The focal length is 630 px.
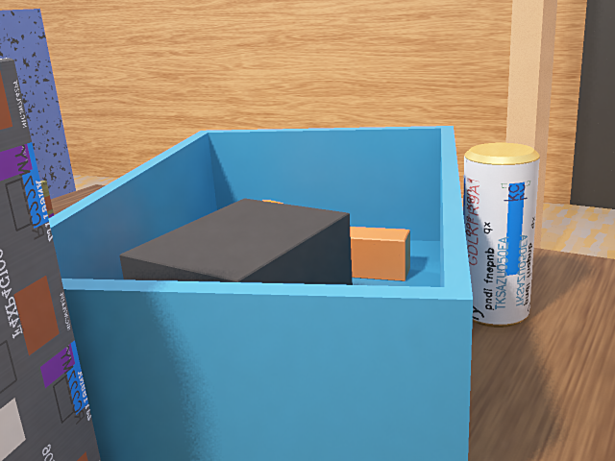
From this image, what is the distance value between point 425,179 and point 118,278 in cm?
31.1

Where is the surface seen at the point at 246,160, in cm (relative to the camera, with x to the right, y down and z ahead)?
(-6.3, -7.2, 65.6)

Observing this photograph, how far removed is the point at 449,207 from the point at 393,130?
0.25 m

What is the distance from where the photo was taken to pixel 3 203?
0.820 feet

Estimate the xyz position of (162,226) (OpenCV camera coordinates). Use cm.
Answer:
(-12.5, -0.4, 54.9)

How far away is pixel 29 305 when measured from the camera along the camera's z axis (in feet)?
0.87

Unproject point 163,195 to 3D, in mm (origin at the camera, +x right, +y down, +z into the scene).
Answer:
(-124, -30, 551)

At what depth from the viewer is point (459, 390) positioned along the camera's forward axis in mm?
282

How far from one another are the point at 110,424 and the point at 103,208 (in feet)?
0.57

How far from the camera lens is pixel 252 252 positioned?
1.271 feet

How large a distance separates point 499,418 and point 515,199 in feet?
0.50

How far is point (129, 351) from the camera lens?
1.016ft

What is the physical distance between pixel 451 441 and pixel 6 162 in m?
0.23

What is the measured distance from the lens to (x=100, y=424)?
12.97 inches

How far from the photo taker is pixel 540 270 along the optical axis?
0.57 meters

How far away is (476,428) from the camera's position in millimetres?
370

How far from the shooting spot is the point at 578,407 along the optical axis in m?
0.38
